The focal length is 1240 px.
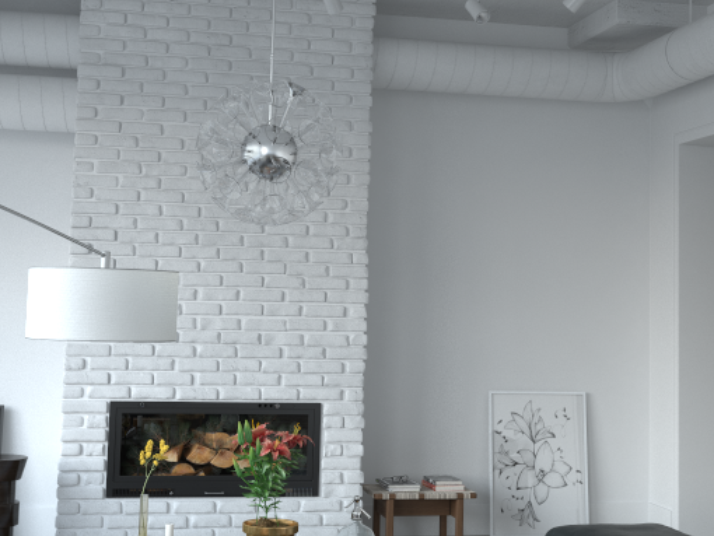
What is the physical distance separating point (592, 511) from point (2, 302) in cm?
384

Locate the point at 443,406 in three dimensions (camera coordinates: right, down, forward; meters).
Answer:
(0.53, 0.85, 7.75)

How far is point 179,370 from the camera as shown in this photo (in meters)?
6.85

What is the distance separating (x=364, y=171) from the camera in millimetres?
7087

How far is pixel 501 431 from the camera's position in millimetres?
7770

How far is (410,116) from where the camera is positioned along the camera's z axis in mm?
7763

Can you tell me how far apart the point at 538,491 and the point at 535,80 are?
99.9 inches

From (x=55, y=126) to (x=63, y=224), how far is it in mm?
662

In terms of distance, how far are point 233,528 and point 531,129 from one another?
310 cm

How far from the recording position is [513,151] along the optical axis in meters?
7.89

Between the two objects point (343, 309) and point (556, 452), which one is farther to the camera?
point (556, 452)

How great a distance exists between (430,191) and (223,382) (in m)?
1.85

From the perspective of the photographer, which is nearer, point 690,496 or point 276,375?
point 276,375

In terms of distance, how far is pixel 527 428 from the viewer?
781 cm

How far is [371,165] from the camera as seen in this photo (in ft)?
25.3

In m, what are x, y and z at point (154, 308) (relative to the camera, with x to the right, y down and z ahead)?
(-0.57, 0.11, 3.53)

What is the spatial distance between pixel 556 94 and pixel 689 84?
0.82 m

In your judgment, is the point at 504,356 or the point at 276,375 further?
the point at 504,356

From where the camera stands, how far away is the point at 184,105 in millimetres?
6894

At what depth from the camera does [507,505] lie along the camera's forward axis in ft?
25.3

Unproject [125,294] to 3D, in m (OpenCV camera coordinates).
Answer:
(-0.64, 0.07, 3.47)
